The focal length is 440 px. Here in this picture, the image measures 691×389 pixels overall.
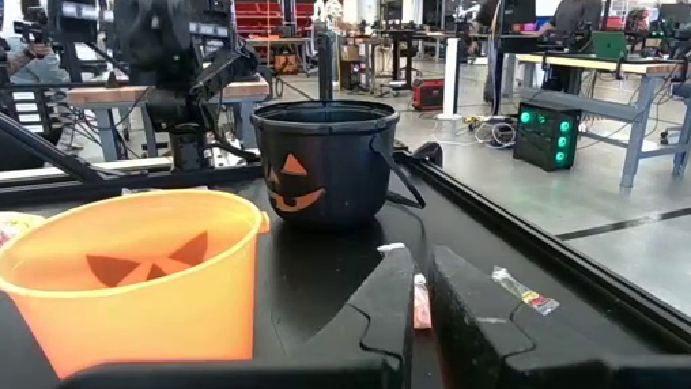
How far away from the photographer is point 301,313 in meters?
0.38

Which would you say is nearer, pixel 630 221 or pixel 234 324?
pixel 234 324

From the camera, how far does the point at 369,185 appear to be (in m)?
0.51

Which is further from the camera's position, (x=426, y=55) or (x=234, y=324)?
(x=426, y=55)

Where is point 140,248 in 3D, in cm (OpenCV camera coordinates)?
(-15.5, 4.1, 34.6)

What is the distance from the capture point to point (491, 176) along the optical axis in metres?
3.18

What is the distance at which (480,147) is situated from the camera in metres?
3.87

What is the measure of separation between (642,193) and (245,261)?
318.6cm

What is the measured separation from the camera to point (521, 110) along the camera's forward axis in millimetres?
3358

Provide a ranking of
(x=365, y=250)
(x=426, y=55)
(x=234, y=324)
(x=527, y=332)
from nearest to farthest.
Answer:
(x=527, y=332) → (x=234, y=324) → (x=365, y=250) → (x=426, y=55)

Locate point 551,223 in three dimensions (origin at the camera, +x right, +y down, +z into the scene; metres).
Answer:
(1.160, 0.164, 2.406)

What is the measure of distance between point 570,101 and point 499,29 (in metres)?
1.01

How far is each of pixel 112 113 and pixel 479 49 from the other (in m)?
4.42

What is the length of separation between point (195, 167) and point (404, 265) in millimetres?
674

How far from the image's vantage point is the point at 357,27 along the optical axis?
5047mm

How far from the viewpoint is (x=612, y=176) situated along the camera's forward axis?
3.08 m

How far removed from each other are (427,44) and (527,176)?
2.93 m

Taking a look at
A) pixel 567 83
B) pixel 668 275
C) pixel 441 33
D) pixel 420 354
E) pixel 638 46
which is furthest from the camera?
pixel 441 33

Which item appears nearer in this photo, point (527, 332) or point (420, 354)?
point (527, 332)

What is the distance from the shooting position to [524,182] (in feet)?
9.86

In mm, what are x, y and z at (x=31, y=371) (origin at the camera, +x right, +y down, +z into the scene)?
(-224, 128, 330)

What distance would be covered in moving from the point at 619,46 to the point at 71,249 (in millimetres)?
2754

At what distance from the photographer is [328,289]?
1.365ft
